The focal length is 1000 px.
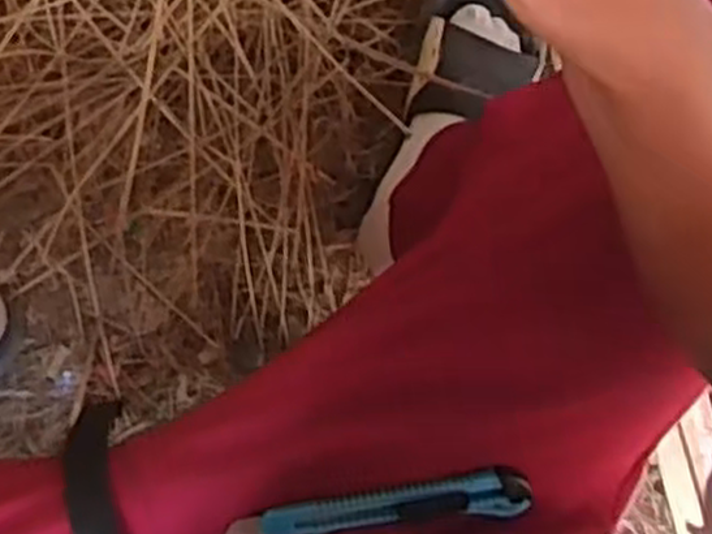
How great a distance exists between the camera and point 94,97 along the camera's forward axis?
0.817m

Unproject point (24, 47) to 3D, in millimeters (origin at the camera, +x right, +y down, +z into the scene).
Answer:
(-271, -179, 800)

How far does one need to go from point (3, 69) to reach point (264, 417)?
1.467ft

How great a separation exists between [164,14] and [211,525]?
0.438m

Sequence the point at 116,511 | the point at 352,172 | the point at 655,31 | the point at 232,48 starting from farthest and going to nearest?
the point at 352,172 → the point at 232,48 → the point at 116,511 → the point at 655,31

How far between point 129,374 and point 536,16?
66.9 cm

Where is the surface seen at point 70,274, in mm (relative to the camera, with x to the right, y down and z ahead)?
(-250, 6, 862)

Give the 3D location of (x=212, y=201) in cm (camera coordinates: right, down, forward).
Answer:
(-12.2, -5.6, 84.7)

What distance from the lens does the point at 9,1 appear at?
799 millimetres

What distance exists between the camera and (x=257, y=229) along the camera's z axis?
863 millimetres

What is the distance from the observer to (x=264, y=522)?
0.527 metres

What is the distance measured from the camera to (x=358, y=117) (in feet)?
2.852

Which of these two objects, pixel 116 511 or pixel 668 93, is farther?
pixel 116 511

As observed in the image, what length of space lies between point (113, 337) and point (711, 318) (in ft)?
1.971

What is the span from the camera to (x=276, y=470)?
526 mm

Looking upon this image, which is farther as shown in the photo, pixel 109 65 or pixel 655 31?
pixel 109 65

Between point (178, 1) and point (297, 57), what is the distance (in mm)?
107

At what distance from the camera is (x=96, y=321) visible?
2.837 ft

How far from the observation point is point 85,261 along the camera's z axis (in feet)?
2.794

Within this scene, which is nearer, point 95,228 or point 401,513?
point 401,513

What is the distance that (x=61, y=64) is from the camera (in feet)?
2.627

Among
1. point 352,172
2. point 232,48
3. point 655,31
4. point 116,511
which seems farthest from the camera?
point 352,172

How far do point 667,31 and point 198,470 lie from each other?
33.5 cm
